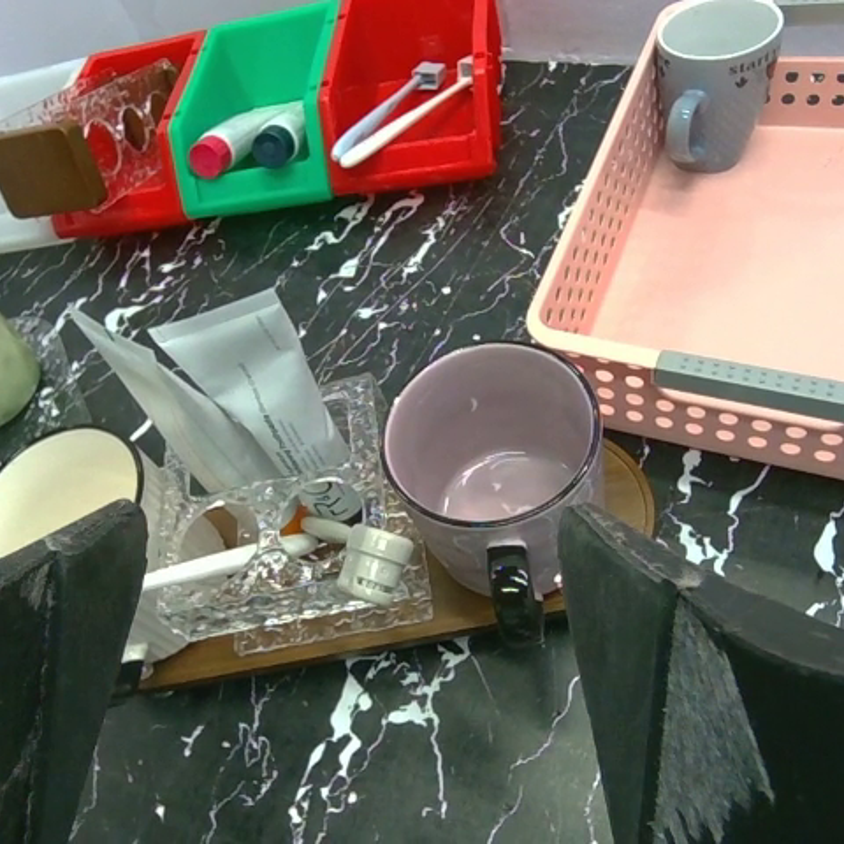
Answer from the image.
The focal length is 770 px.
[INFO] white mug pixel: [55, 491]
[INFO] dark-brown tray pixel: [433, 614]
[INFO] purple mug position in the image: [494, 442]
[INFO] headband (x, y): Not found.
